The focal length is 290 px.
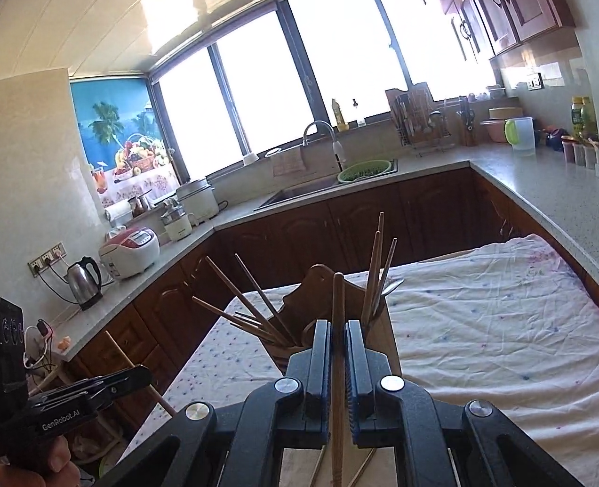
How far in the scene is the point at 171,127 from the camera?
229.1 centimetres

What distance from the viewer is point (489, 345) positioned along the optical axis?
32.1 cm

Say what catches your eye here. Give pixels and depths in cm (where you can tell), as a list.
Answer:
- counter (563, 194): 49.4 cm
- kettle (84, 282)

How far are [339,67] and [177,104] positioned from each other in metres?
1.441

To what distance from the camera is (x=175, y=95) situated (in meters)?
2.178

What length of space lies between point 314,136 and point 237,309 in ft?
4.853

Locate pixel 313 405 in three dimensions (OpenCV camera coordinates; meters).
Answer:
(0.003, 0.044, 0.070)

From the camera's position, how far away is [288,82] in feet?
6.252

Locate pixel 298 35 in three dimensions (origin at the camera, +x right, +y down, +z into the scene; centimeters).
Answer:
(-5.9, -151.2, 171.5)

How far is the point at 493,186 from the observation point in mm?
834

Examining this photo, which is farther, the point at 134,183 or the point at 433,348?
the point at 134,183

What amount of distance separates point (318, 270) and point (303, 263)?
1257 millimetres

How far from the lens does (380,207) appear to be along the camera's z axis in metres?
1.330

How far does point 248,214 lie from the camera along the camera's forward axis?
1622mm

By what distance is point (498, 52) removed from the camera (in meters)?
0.819

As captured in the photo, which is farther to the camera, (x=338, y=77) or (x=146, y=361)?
(x=338, y=77)

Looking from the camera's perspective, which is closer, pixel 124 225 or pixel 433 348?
pixel 433 348

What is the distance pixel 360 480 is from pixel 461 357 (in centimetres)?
21.2
